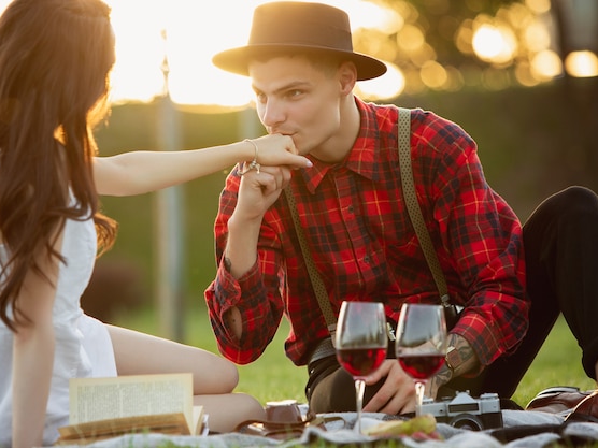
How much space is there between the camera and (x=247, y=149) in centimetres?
402

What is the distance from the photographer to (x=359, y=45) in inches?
1169

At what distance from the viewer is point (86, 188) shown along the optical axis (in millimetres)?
3235

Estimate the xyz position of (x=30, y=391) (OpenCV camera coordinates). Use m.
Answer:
(-0.82, 0.51, 3.15)

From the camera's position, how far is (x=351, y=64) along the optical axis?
4648 mm

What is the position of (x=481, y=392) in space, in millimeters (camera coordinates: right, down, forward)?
(802, 743, 4558)

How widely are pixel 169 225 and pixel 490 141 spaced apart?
8.43 m

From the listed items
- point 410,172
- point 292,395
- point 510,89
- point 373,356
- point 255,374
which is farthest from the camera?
point 510,89

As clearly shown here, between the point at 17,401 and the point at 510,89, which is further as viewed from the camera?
the point at 510,89

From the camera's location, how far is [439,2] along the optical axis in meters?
28.4

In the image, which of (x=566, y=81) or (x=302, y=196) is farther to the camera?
(x=566, y=81)

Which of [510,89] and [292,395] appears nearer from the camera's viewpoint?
[292,395]

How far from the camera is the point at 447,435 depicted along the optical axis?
341cm

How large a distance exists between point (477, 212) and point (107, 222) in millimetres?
1682

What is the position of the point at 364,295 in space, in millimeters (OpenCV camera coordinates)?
(286, 317, 4555)

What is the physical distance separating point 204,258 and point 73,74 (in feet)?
62.3

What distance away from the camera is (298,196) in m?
4.61

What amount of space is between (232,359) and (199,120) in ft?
56.8

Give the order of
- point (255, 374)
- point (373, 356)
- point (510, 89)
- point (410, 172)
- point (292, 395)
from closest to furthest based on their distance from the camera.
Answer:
point (373, 356), point (410, 172), point (292, 395), point (255, 374), point (510, 89)

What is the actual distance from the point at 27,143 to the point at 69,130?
15 centimetres

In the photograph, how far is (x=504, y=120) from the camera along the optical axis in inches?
824

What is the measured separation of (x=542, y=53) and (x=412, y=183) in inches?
876

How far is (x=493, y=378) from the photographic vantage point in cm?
455
